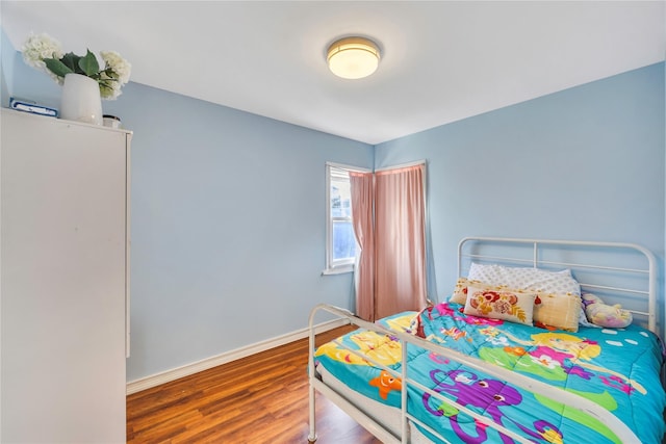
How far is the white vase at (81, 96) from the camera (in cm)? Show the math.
Edge pixels: (81, 75), (81, 122)
Physical size ≈ 21.7 cm
Apparent size = 122 − 75 = 47 px
Focal length ≈ 280 px
Distance = focal length × physical size / apparent size = 280 × 21.7 / 47 = 129.3 cm
